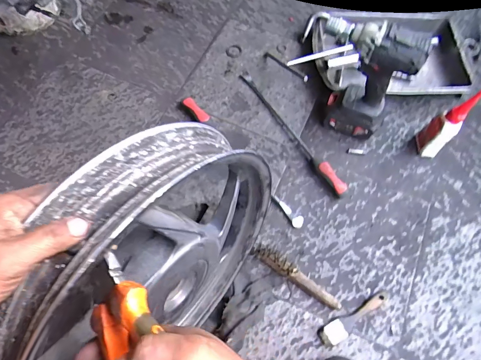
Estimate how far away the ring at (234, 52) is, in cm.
83.5
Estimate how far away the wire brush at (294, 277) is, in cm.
60.7
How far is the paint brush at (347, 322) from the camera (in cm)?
58.8
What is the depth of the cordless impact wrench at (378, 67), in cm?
65.1
